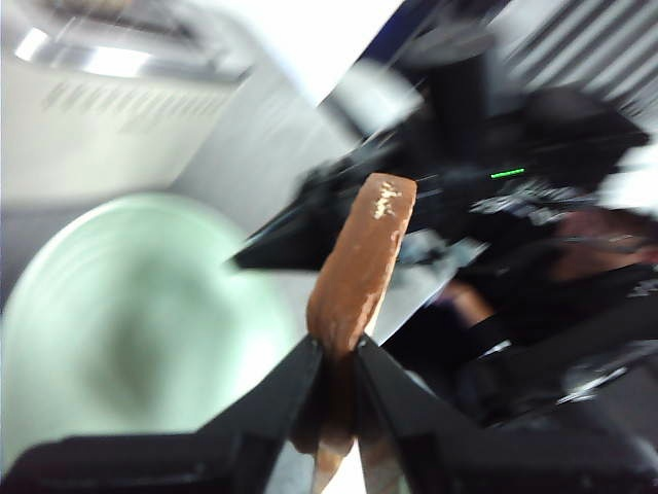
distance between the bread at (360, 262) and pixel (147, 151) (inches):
14
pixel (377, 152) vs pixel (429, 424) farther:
pixel (377, 152)
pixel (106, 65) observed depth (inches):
12
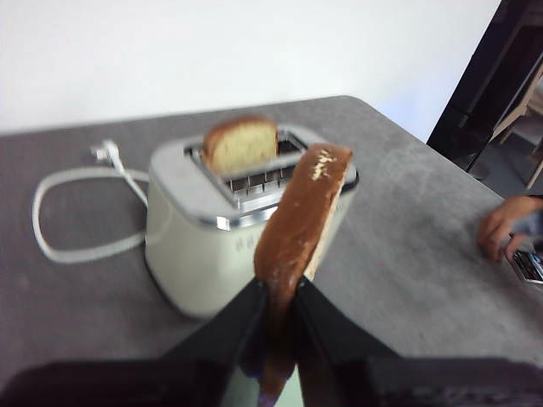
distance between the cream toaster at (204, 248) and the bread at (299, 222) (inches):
12
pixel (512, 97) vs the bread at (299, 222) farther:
pixel (512, 97)
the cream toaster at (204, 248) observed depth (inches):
16
